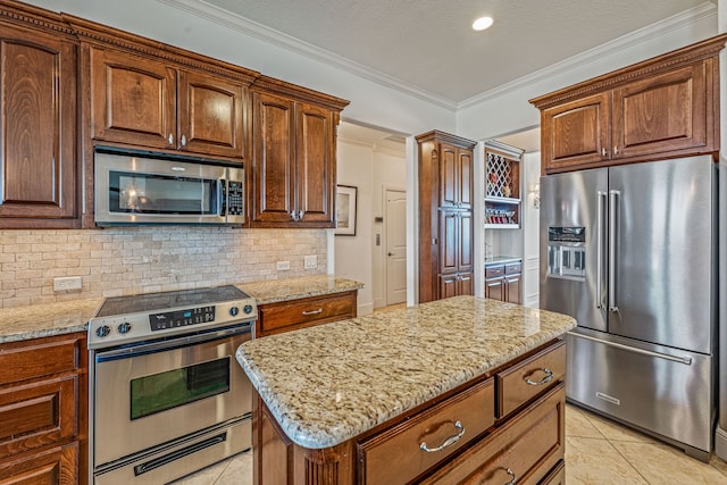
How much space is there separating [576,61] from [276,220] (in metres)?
3.09

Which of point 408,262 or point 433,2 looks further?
point 408,262

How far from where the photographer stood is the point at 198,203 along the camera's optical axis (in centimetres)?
211

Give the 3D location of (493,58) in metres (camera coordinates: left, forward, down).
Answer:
(-1.21, 3.07, -1.71)

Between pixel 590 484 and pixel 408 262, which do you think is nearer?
pixel 590 484

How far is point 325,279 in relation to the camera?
279cm

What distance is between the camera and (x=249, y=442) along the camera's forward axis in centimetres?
206

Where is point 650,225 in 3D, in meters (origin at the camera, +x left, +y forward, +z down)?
(-1.86, 2.14, -0.11)

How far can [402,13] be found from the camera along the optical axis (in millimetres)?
2416

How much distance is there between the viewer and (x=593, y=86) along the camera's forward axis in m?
2.46

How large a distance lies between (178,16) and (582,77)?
3.42 meters

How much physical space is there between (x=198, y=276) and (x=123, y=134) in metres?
1.05

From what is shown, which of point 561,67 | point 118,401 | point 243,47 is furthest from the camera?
point 561,67

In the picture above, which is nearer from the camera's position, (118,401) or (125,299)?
(118,401)

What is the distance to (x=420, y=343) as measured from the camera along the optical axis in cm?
115

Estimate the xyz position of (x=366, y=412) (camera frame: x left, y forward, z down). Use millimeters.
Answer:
(-6, 721, 372)

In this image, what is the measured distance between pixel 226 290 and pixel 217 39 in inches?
73.7

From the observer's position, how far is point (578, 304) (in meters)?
2.50

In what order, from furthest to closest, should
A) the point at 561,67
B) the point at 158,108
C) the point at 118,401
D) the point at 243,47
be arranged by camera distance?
the point at 561,67, the point at 243,47, the point at 158,108, the point at 118,401

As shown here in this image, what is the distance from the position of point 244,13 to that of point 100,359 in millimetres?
2442

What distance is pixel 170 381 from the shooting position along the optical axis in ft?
5.88

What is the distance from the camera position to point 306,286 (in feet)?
8.13

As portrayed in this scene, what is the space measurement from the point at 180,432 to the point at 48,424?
57cm
